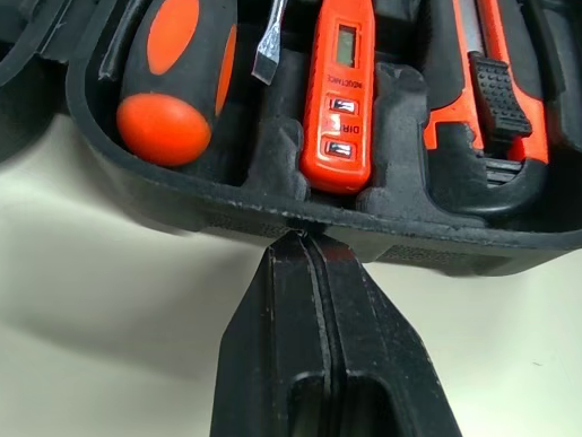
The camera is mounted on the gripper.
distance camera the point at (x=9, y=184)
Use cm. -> In this image, the depth of the point at (x=9, y=184) is roughly 10.7 centimetres.
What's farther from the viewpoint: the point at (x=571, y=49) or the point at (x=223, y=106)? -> Between the point at (x=223, y=106) and the point at (x=571, y=49), the one that lies farther from the camera is the point at (x=571, y=49).
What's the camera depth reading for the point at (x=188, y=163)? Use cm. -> The point at (x=188, y=163) appears at a camera distance of 10.8 centimetres.
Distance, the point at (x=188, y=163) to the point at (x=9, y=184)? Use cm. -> The distance from the point at (x=188, y=163) to the point at (x=9, y=184) is 4.5 centimetres.
